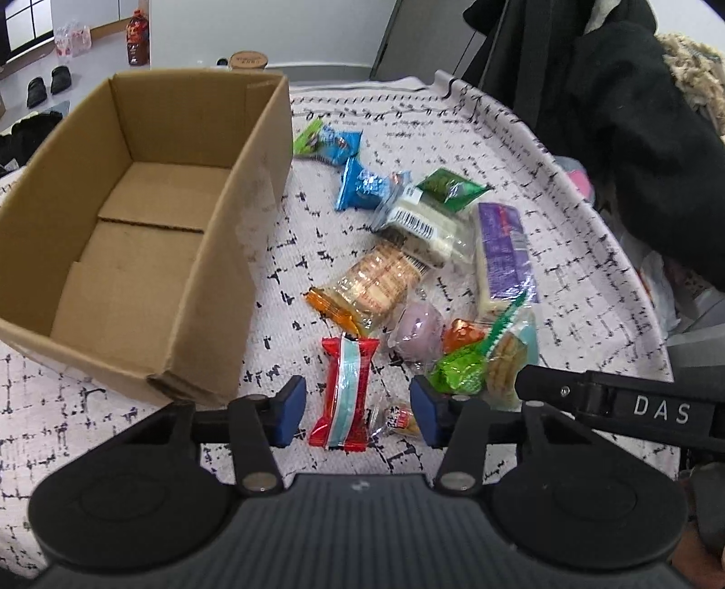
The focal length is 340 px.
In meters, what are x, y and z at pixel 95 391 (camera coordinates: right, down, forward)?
(-0.170, 0.057, 0.162)

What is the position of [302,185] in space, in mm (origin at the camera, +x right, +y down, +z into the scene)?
(-47, -96, 264)

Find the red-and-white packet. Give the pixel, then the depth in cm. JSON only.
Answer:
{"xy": [345, 393], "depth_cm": 18.0}

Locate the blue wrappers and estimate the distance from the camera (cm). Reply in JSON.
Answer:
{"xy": [360, 186], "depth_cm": 24.9}

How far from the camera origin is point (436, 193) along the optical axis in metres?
0.257

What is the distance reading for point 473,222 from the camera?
0.272m

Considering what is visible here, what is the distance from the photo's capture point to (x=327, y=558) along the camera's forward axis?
0.041 m

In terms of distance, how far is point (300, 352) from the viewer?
206 mm

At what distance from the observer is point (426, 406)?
0.106 m

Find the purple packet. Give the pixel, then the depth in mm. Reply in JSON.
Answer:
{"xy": [501, 254], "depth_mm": 246}

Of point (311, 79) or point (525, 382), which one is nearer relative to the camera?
point (525, 382)

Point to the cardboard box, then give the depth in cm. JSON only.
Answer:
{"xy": [136, 236], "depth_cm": 20.9}

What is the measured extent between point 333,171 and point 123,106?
0.193 metres

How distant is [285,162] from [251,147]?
0.248 feet

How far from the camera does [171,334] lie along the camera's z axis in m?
0.101

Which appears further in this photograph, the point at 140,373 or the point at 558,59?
the point at 558,59

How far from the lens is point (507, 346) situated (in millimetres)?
189

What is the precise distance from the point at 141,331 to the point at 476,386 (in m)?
0.216

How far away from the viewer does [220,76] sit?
176 mm

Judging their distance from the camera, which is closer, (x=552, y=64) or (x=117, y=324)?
(x=117, y=324)
